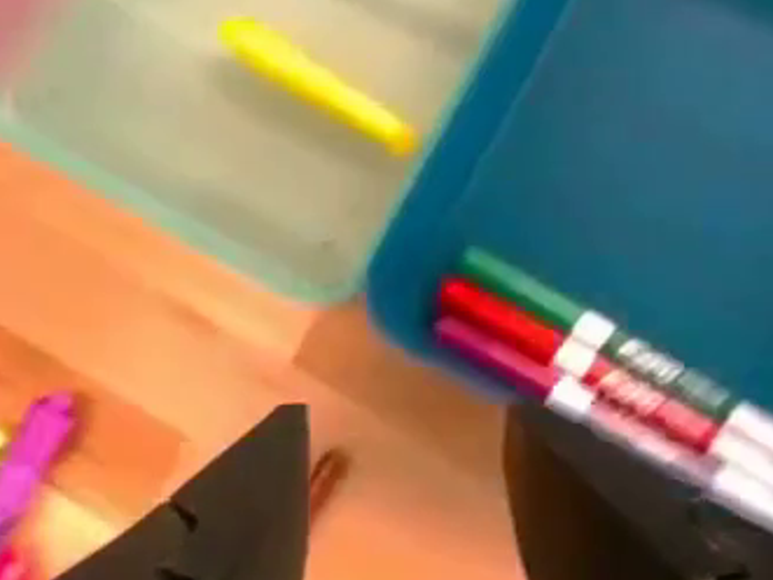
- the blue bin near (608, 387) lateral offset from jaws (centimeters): 7.9 right
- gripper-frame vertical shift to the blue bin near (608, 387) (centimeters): 6.3 down
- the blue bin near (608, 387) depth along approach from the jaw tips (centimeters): 13.6
